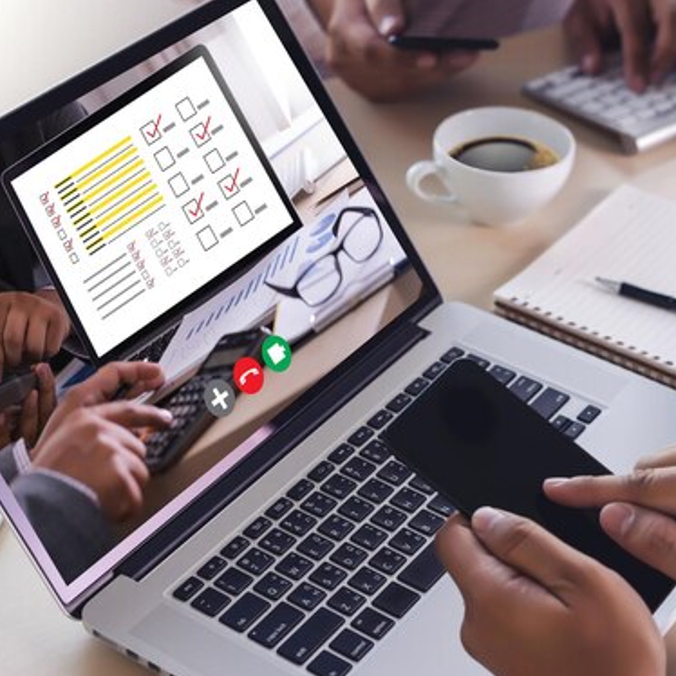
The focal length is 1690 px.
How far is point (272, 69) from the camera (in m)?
0.960
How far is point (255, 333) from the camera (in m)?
0.937
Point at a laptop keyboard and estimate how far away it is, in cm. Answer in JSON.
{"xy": [346, 543], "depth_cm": 87.7}
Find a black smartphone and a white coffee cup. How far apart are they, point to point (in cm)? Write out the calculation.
Black smartphone: at (507, 465), depth ≈ 85.1 cm
White coffee cup: at (490, 183), depth ≈ 107.9 cm
Gap in the image plane ≈ 16.3 cm
Depth gap = 107.9 - 85.1 = 22.8 cm
Total distance = √(gap in the image plane² + depth gap²) = √(16.3² + 22.8²) = 28.0 cm
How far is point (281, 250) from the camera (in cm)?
96.0
